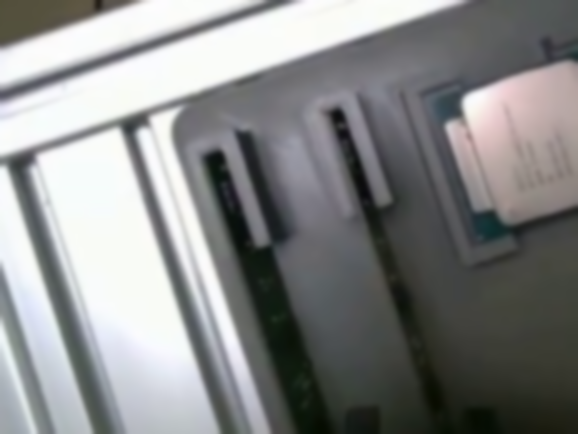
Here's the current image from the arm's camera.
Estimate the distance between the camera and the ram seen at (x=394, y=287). 21.6 centimetres
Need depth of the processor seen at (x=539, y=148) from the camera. 19.5 centimetres
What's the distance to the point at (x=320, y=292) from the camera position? 22.0 centimetres
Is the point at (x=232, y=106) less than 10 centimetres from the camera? No
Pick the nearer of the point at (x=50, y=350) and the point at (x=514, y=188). The point at (x=514, y=188)
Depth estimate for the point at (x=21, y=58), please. 23.5 centimetres
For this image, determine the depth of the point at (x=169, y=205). 23.5 centimetres
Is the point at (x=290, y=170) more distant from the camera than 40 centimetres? No
